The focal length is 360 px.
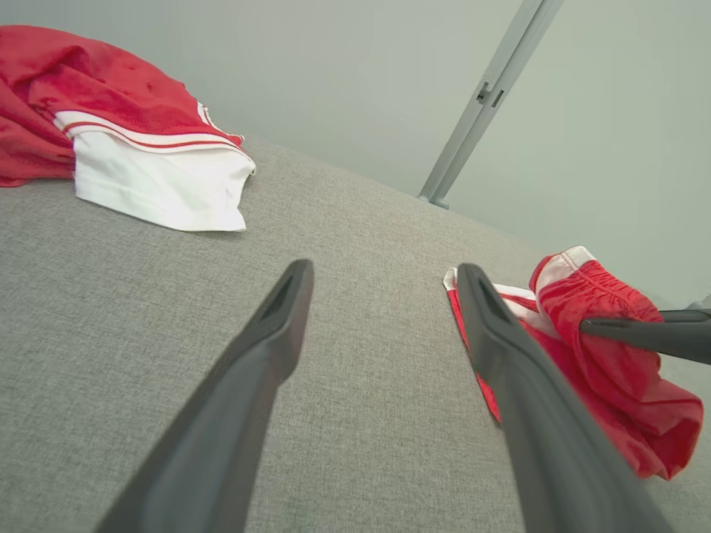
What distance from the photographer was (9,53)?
243 mm

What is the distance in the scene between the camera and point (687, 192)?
788 mm

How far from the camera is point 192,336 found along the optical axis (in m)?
0.20

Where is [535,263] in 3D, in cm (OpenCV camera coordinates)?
(22.0, -0.5, 43.3)

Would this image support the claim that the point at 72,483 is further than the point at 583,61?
No

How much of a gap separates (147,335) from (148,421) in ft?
0.15

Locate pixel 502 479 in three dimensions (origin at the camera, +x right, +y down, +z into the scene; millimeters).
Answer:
(85, 122, 206)

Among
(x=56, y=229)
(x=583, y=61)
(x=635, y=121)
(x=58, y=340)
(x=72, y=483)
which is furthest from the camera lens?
(x=635, y=121)

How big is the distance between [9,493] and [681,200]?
115.2 centimetres

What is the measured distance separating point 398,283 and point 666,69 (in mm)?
753

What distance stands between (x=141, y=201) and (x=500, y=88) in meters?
0.65

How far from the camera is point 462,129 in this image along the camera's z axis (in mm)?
695

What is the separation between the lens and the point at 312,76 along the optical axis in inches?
25.02

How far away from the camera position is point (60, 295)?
0.624 ft

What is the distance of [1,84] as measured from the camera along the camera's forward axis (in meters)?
0.23

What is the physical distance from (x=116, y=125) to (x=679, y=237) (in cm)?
117.8

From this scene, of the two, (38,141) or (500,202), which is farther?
(500,202)

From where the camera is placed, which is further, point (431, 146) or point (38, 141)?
point (431, 146)

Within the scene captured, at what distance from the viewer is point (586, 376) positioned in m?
0.24

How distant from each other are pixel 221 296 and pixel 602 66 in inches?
30.60

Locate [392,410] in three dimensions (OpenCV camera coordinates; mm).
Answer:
(21, 83, 211)

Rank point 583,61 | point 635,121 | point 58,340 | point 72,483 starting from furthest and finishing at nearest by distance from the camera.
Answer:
point 635,121 → point 583,61 → point 58,340 → point 72,483

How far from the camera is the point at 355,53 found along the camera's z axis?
0.61m
